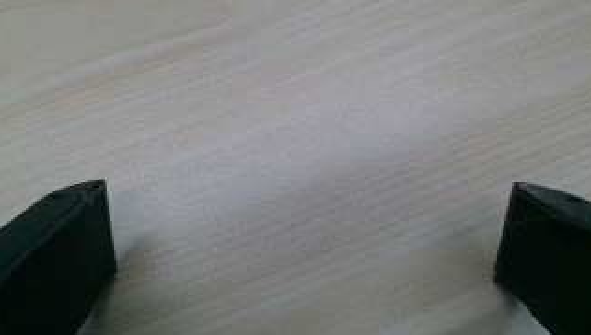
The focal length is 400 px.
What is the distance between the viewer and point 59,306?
2.58 inches

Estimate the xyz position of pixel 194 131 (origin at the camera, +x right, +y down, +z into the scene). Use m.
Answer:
(-0.030, -0.011, 0.117)

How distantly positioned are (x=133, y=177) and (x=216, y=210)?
0.026m

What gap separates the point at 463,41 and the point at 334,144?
0.209 ft

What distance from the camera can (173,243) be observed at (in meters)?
0.101

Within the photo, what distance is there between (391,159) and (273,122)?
3.6 centimetres

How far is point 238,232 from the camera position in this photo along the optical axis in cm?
10.3

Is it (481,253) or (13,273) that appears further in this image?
(481,253)

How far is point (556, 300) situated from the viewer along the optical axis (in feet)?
0.254

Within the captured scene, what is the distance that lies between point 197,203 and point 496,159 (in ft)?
0.282

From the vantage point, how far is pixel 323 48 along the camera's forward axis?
136 millimetres

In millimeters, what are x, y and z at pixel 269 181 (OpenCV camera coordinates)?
(-7, 4, 111)

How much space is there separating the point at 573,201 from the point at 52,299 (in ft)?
0.317

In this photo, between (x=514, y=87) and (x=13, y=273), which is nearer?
(x=13, y=273)

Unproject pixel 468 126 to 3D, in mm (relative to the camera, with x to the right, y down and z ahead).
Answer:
(52, -12, 124)

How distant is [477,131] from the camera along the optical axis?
12.3 centimetres

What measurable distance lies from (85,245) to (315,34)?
0.334ft

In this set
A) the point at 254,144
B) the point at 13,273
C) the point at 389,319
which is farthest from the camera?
the point at 254,144

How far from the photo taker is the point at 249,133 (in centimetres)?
11.8

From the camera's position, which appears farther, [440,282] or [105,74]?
[105,74]

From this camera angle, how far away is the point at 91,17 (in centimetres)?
13.8

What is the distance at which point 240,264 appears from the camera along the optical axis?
100 mm

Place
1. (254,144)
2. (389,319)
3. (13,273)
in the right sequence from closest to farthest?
1. (13,273)
2. (389,319)
3. (254,144)
